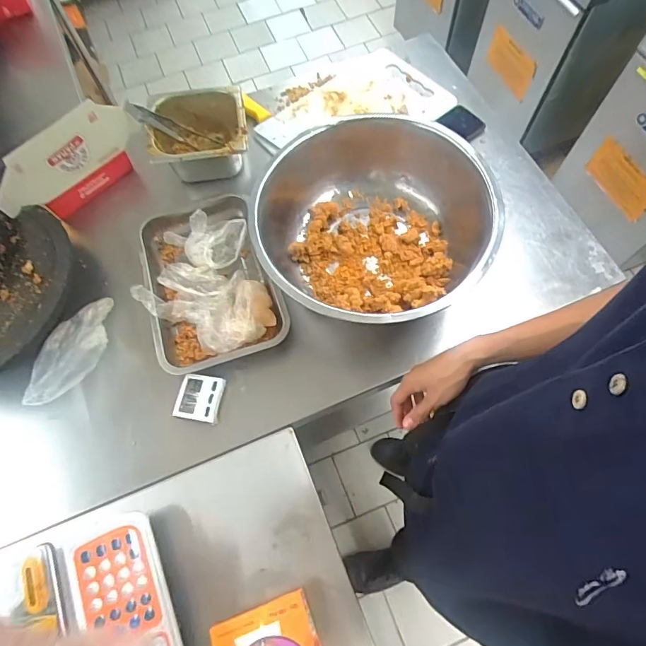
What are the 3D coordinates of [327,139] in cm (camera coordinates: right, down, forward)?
(0.8, -30.6, 71.4)

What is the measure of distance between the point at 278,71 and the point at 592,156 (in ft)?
5.037

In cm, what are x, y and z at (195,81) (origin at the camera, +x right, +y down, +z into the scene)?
(-63.2, -119.6, 212.2)

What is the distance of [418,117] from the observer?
862 millimetres

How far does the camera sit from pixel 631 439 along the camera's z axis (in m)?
0.204

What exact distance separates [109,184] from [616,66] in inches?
65.76

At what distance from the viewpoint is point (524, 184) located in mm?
807

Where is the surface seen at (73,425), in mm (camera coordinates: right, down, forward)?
(-390, 161, 671)

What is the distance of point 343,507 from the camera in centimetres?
134.7

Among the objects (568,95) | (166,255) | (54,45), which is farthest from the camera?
(568,95)

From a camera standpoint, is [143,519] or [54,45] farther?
[54,45]

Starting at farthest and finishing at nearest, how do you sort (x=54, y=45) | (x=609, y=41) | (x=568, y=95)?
(x=568, y=95)
(x=609, y=41)
(x=54, y=45)

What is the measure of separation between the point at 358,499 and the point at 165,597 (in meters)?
0.920

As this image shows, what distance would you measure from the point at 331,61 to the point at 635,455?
7.505 ft

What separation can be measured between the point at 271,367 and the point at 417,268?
0.973 feet

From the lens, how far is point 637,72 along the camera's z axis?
1055mm

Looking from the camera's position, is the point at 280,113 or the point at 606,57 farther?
the point at 606,57

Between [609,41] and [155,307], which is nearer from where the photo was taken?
[155,307]

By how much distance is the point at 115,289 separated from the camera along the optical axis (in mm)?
767

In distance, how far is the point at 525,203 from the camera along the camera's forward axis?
2.557ft

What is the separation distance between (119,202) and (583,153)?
4.419 feet

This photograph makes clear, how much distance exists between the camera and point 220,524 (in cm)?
61.7

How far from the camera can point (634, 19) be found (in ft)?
4.114
